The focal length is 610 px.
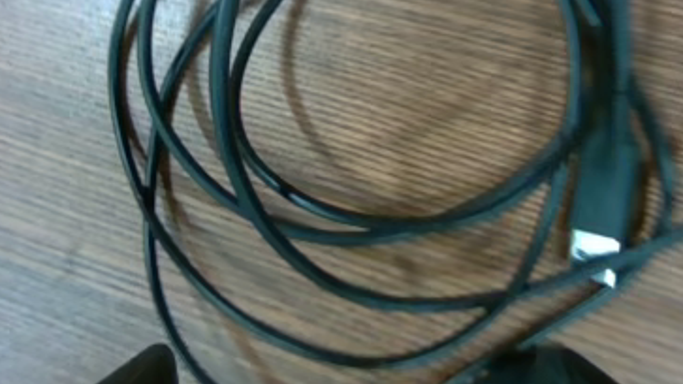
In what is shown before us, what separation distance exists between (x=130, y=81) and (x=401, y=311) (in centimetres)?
10.7

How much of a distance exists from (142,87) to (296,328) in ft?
0.284

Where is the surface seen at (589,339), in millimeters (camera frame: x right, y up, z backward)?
(68, -40, -167)

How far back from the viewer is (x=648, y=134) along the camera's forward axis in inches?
6.10

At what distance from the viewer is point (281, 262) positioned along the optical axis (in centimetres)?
18.5

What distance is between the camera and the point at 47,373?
0.211 meters

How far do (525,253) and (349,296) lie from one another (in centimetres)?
5.1

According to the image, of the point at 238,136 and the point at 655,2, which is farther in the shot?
the point at 238,136

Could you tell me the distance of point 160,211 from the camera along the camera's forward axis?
0.192 meters

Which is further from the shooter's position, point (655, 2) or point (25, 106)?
point (25, 106)

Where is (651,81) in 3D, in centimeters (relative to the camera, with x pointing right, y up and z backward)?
(8.1, 2.9, -15.3)

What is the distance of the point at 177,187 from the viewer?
18.9 cm

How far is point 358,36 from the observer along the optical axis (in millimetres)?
170

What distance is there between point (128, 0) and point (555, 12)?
0.409ft

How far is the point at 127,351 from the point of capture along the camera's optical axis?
7.97 inches

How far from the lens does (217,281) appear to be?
0.191m

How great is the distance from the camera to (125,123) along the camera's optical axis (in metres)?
0.191

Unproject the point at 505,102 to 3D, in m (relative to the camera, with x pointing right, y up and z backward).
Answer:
(0.045, 0.024, -0.163)

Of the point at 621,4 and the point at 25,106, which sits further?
the point at 25,106

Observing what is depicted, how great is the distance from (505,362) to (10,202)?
0.164m

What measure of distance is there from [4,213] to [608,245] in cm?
18.8
